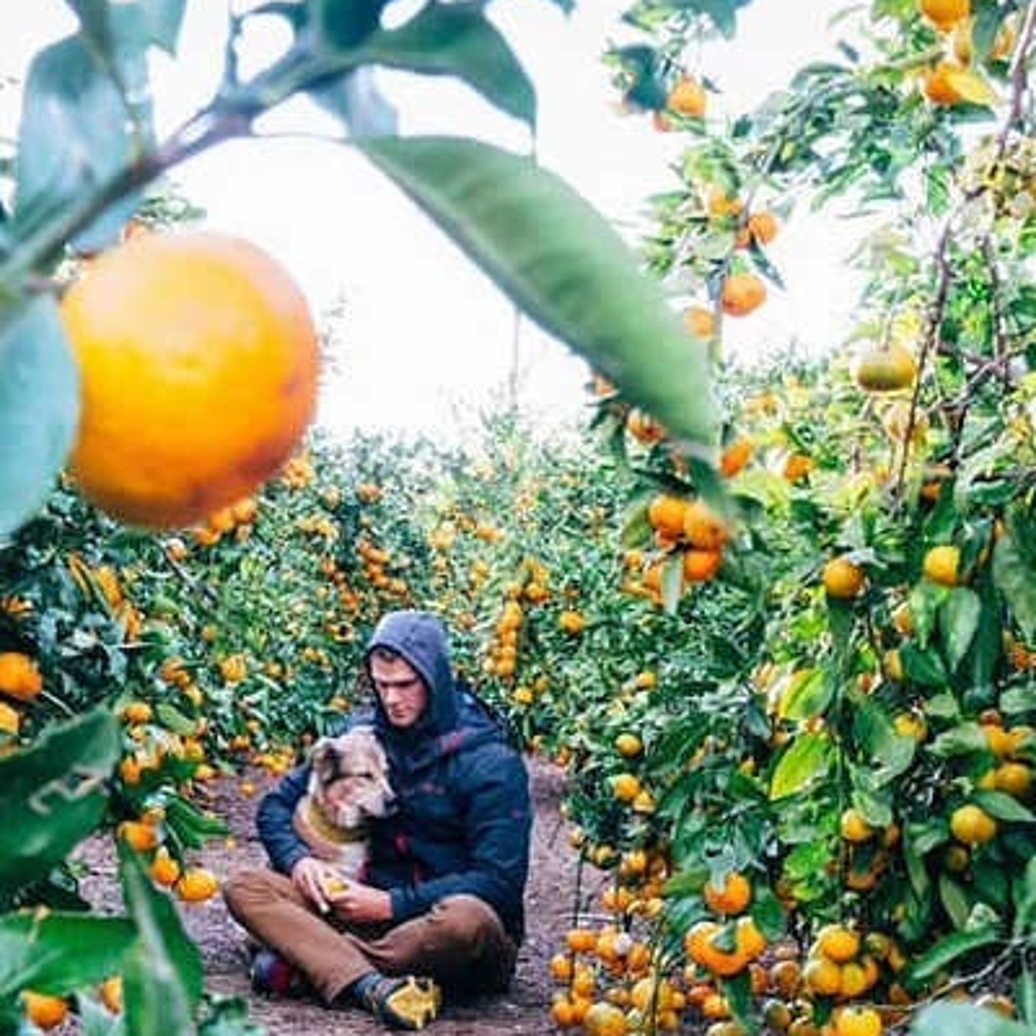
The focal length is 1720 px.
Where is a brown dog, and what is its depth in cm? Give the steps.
Pixel: (343, 799)
Edge pixels: (332, 871), (358, 726)
Span in the image = √((358 - 332)² + (871 - 726)²) = 147 px
Real span ≈ 37.0 cm
Depth = focal length · real span / span in the image = 1720 · 37.0 / 147 = 432.9 cm
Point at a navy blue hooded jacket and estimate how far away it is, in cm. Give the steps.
Pixel: (433, 793)
Edge pixels: (400, 609), (511, 938)
Span in the image = √((511 - 400)² + (938 - 609)²) = 347 px
Real span ≈ 84.7 cm
Depth = focal length · real span / span in the image = 1720 · 84.7 / 347 = 419.8 cm
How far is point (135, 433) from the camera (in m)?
1.00
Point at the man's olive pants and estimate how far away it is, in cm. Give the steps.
Pixel: (387, 949)
Edge pixels: (231, 915), (514, 962)
Span in the image = √((514 - 231)² + (962 - 915)²) = 287 px
Real span ≈ 63.7 cm
Depth = focal length · real span / span in the image = 1720 · 63.7 / 287 = 381.8 cm
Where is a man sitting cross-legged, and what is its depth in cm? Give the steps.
Pixel: (410, 853)
Edge pixels: (353, 1003), (441, 625)
Span in the image = √((441 - 353)² + (1003 - 625)²) = 388 px
Real span ≈ 91.2 cm
Depth = focal length · real span / span in the image = 1720 · 91.2 / 388 = 404.3 cm
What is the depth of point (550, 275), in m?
0.97
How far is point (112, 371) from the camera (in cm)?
99.4
